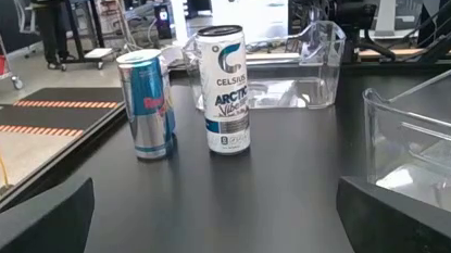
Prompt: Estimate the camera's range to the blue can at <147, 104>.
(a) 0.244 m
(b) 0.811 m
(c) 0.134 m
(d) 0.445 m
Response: d

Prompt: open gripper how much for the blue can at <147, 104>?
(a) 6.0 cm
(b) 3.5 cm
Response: a

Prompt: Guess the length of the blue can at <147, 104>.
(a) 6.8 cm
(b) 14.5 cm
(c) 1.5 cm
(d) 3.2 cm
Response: b

